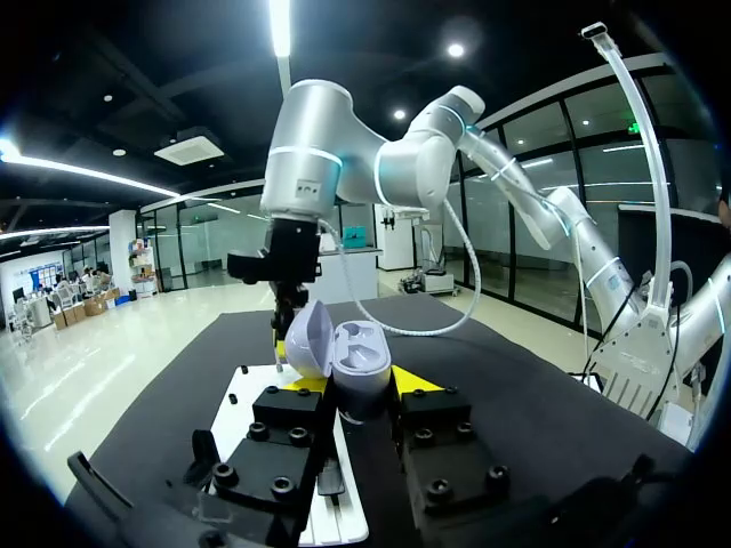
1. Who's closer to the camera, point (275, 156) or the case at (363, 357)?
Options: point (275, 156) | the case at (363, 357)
the case at (363, 357)
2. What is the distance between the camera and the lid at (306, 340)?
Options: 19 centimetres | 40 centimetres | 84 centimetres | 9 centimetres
9 centimetres
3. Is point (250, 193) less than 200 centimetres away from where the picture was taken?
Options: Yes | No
No
